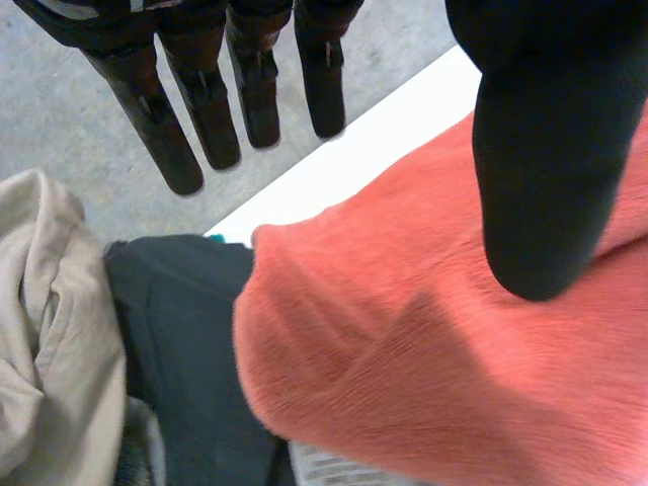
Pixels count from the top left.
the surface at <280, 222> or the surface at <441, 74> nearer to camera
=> the surface at <280, 222>
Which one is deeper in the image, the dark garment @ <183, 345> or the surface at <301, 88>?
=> the surface at <301, 88>
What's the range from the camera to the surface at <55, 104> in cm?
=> 55.3 cm
